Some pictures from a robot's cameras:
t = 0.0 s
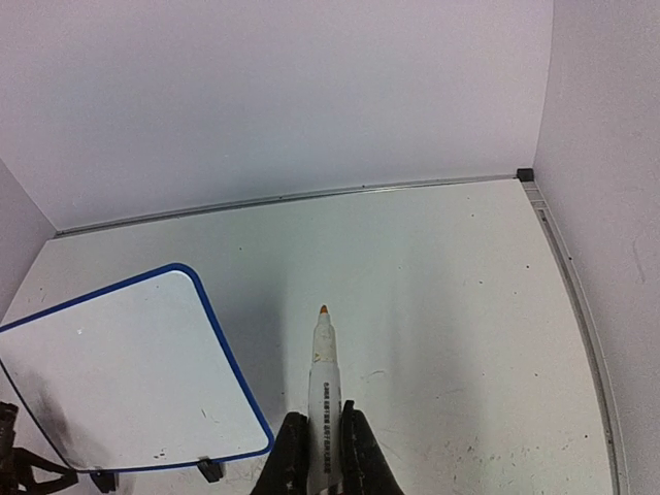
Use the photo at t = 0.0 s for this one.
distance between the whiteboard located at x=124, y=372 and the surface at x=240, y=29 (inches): 17.7
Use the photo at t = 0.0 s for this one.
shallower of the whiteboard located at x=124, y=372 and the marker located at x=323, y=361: marker
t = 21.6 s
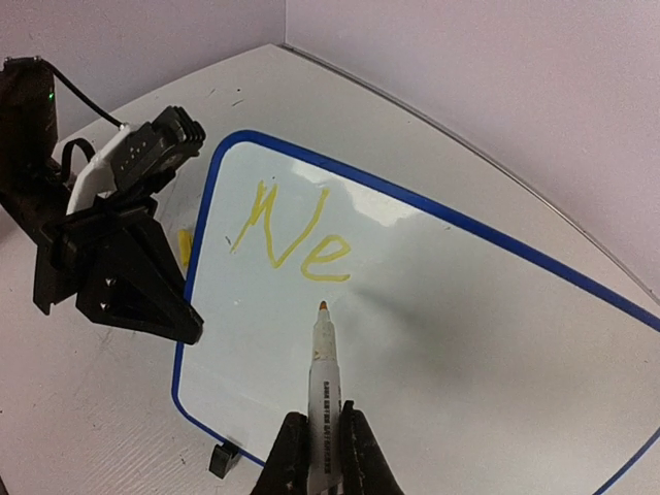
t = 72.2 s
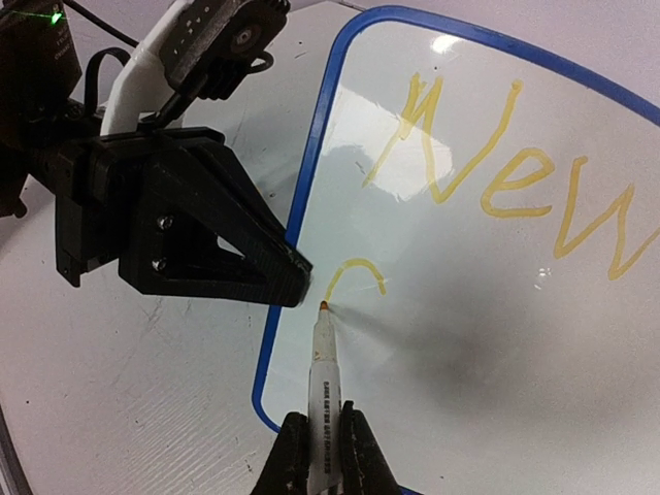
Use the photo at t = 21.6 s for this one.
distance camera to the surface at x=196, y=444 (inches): 9.8
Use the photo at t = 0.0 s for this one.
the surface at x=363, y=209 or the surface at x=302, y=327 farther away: surface at x=363, y=209
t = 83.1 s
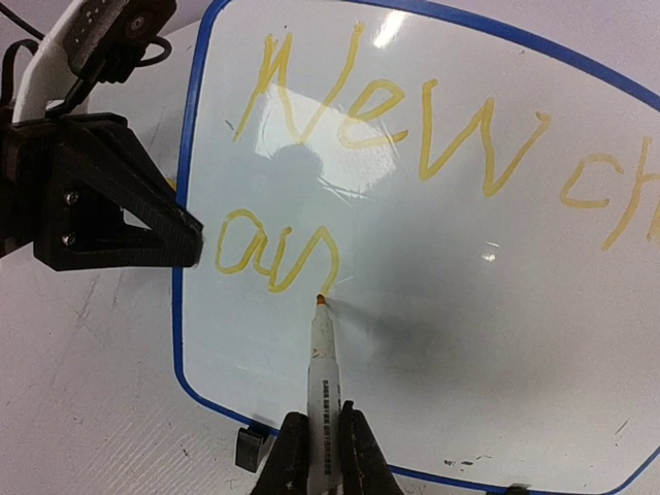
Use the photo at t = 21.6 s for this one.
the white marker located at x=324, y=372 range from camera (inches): 4.0
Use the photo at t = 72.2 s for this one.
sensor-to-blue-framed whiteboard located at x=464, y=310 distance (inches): 4.7
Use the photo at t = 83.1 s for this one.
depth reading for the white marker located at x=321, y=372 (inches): 4.2
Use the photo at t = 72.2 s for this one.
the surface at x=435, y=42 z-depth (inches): 3.7
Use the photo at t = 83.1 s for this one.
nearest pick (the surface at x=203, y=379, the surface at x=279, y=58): surface at x=279, y=58
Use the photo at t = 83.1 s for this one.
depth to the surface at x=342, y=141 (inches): 4.6
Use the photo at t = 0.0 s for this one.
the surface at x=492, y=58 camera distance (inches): 16.3
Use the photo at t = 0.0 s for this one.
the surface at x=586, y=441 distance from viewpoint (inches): 10.2
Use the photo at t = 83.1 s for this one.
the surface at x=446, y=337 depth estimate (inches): 5.2
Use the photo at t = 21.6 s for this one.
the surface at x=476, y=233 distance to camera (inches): 5.5
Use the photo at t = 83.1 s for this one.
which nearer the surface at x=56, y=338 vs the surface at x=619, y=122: surface at x=619, y=122
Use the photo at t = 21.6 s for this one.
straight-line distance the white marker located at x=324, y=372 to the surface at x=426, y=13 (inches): 21.1
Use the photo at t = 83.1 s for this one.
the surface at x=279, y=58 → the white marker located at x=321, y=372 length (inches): 4.2
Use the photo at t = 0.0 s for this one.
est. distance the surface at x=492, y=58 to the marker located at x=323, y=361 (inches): 19.4
